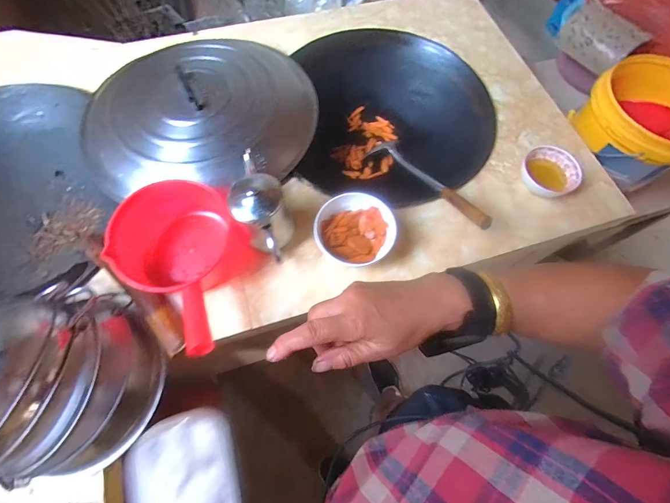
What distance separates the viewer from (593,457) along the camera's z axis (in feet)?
0.617

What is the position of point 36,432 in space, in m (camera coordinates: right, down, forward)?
(-0.390, 0.236, 0.444)

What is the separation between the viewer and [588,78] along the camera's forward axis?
85.1cm

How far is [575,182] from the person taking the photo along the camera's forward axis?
0.629m

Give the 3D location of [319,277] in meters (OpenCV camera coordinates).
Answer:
(-0.027, 0.048, 0.605)

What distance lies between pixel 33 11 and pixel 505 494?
207.4 centimetres

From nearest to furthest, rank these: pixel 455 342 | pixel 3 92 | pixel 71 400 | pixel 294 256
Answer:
pixel 455 342 < pixel 71 400 < pixel 294 256 < pixel 3 92

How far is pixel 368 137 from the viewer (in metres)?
0.908

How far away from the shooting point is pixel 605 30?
2.594 feet

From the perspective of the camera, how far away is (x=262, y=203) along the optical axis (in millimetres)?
517

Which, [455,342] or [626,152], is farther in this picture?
[626,152]

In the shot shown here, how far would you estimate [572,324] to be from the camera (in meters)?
0.273

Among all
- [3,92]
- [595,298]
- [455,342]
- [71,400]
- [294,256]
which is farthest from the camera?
[3,92]

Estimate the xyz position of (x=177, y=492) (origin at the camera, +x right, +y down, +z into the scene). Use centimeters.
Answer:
(-14.5, 22.2, 31.1)

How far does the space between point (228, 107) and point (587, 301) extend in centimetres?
68.4

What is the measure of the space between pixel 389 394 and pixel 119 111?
1.123 m

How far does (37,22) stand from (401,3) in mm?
1503

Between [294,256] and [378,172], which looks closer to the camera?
[294,256]

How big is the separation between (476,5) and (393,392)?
1229mm

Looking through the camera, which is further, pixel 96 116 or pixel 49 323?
pixel 96 116

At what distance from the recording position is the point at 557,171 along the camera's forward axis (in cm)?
65.2

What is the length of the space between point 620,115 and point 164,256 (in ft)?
3.062

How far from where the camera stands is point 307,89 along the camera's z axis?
2.401 ft
